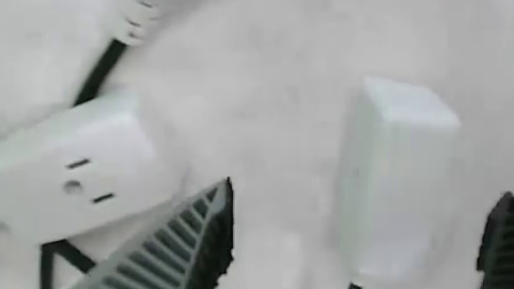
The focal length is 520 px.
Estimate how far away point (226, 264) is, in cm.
11.8
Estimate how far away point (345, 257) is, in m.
0.16
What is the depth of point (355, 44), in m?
0.13
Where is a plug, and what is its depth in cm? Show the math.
Pixel: (99, 163)
Edge pixels: (50, 117), (91, 228)
Size in the image = √((91 − 50)² + (228 − 117)²) = 118 px
True size ≈ 3.0 cm
Depth = focal length × true size / size in the image = 520 × 3.0 / 118 = 13.2 cm
